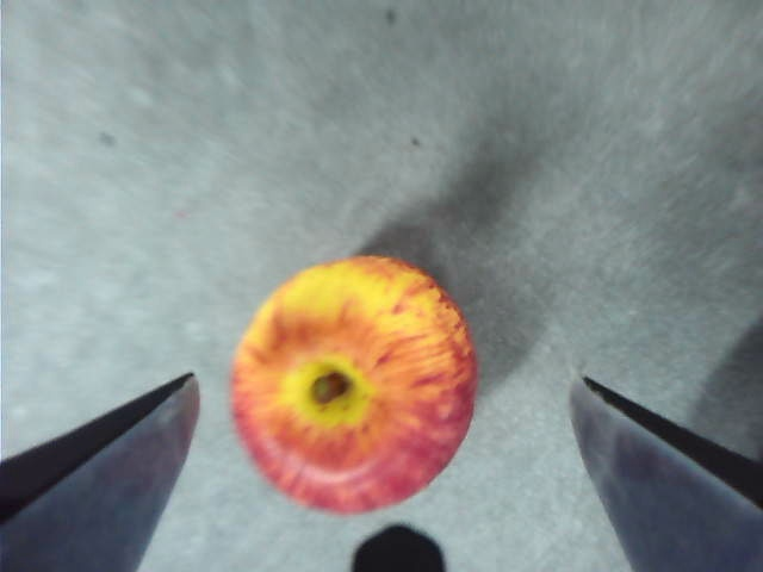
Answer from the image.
- the red apple @ (353, 383) forward offset from the jaw tips along the gripper's pointing direction: 0.008 metres
- the red apple @ (353, 383) L-R distance from jaws: left: 0.010 metres
